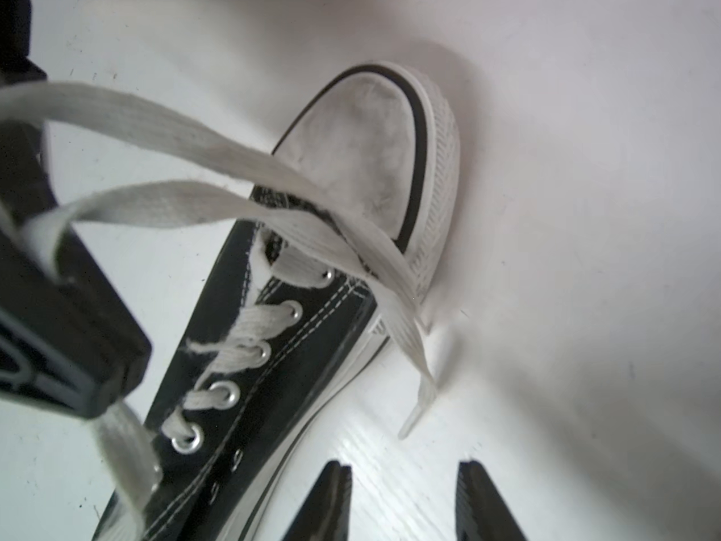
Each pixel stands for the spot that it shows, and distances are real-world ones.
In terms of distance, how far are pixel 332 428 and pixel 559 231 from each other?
4.64 inches

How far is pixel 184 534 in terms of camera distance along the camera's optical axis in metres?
0.14

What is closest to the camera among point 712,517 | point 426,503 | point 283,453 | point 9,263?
point 9,263

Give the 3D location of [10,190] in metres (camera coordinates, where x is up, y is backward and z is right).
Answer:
(0.014, -0.075, -0.063)

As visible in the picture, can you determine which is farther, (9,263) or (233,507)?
(233,507)

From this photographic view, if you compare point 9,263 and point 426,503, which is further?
point 426,503

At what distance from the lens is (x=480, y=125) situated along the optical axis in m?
0.15

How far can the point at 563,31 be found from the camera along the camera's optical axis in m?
0.14

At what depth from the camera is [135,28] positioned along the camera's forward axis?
283 millimetres

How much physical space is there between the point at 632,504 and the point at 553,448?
25mm

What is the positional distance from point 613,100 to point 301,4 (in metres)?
0.16

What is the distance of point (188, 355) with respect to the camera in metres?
0.15

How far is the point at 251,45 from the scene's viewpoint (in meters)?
0.22

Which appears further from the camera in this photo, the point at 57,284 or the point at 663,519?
the point at 663,519

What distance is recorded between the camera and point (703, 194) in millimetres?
111

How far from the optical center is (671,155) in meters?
0.12

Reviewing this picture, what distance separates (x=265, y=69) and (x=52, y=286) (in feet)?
0.56

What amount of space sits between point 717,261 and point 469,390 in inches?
3.45

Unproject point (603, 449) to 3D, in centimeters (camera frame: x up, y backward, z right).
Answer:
(-5.4, -11.7, 7.9)

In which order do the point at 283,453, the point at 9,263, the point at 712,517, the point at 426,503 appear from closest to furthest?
the point at 9,263, the point at 712,517, the point at 426,503, the point at 283,453

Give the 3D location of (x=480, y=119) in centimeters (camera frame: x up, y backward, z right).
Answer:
(5.6, -14.7, 4.8)

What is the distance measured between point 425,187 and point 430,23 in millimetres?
89

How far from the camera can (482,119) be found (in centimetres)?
14.7
